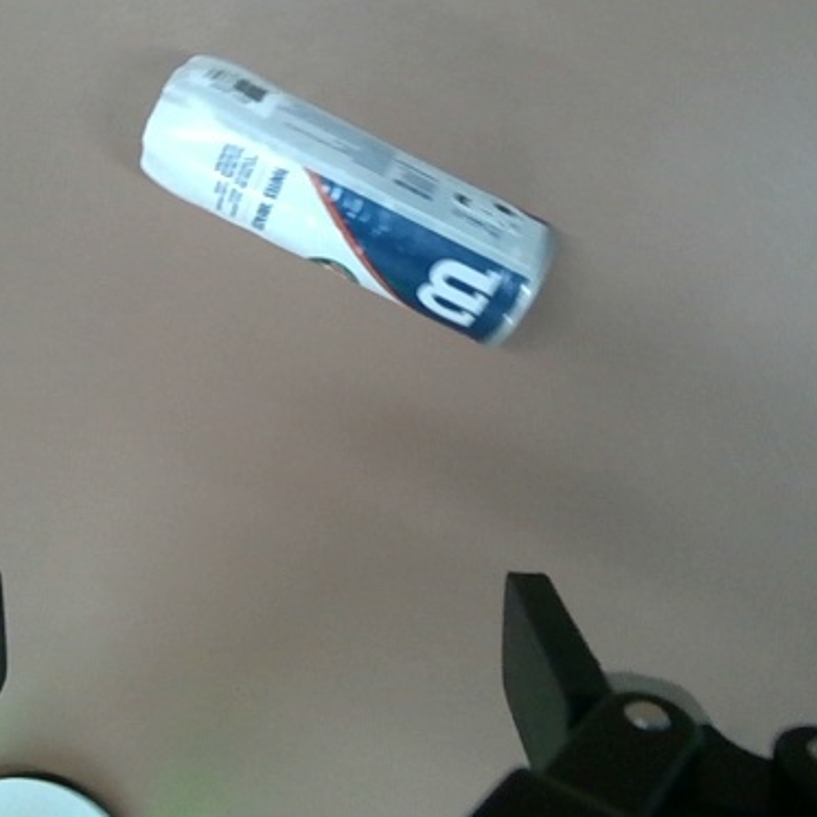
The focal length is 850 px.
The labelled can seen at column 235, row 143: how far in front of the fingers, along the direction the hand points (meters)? 0.276
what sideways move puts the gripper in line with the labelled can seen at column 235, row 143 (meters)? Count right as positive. -0.026
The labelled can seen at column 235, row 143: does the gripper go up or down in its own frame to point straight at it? up
